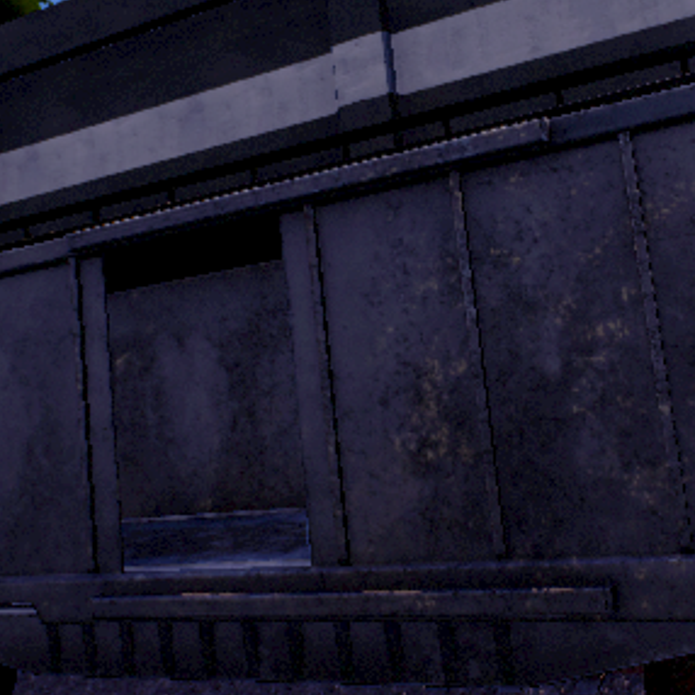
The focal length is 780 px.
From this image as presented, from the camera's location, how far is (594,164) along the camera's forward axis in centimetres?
527

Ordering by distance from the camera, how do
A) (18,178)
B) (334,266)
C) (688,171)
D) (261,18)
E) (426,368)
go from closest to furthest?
(688,171) → (426,368) → (334,266) → (261,18) → (18,178)

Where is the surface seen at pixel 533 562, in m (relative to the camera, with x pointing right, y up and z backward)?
(1.36, -1.52, -5.58)

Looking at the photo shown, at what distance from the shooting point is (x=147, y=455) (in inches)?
456

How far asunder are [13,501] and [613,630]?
585 centimetres

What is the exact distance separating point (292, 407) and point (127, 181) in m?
6.77

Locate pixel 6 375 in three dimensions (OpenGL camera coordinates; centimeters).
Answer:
(-324, -21, -851)

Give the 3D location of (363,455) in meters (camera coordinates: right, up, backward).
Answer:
(0.17, -0.83, -6.34)

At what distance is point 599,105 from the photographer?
5171 millimetres

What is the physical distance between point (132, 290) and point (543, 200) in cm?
761

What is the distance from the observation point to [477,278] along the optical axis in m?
5.78

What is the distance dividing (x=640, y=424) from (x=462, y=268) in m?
1.73

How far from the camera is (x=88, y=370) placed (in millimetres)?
7918

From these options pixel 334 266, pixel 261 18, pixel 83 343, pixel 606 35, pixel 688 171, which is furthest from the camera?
pixel 261 18

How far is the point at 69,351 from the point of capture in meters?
8.05

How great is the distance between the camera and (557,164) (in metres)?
5.41

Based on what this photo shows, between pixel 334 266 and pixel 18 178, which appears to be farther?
pixel 18 178

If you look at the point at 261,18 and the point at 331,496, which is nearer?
the point at 331,496

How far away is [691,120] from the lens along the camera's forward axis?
4.89m

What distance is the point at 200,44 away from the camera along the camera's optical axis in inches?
550

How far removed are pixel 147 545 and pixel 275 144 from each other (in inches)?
268

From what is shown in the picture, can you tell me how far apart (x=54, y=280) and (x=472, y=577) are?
4.96 metres

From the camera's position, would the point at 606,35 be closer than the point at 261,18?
Yes
